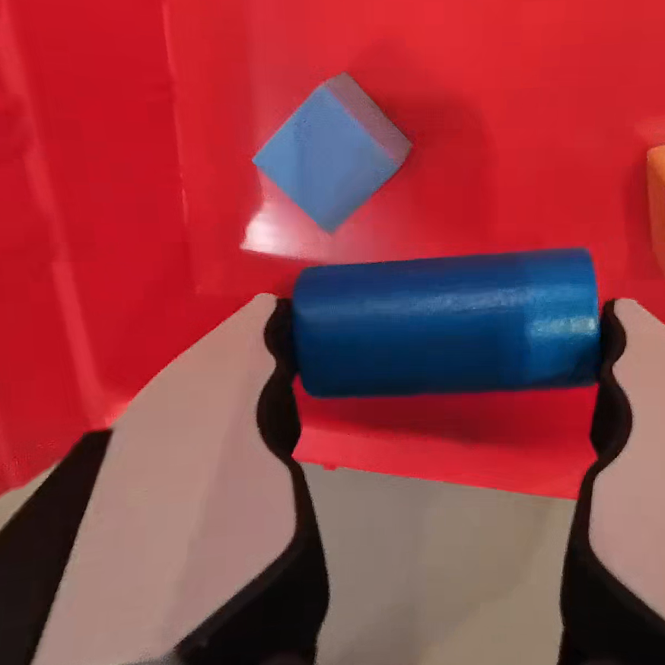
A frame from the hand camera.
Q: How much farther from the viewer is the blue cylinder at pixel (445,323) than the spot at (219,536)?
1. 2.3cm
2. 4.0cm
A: 2. 4.0cm
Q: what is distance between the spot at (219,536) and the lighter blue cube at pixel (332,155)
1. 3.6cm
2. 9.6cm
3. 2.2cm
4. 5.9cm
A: 2. 9.6cm
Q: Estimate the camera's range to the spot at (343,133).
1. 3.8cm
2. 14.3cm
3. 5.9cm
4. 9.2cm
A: 2. 14.3cm
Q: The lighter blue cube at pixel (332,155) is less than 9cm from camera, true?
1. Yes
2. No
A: 2. No
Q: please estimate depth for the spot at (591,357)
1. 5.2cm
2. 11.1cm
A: 2. 11.1cm
